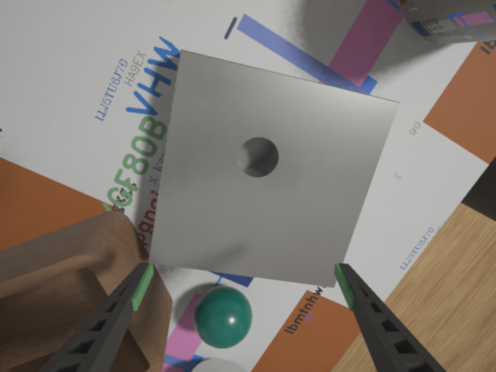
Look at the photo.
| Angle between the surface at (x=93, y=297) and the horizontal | 0° |
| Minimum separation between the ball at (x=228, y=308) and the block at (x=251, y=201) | 1.8 cm |
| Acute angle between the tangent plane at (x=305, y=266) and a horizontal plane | 0° |
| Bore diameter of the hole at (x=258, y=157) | 2.5 cm |
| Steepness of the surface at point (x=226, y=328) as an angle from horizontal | 20° |
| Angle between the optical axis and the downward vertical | 20° |
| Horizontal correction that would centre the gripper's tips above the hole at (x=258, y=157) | 4.0 cm |
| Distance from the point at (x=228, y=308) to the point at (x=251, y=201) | 7.7 cm |
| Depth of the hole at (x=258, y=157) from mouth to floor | 2.6 cm |
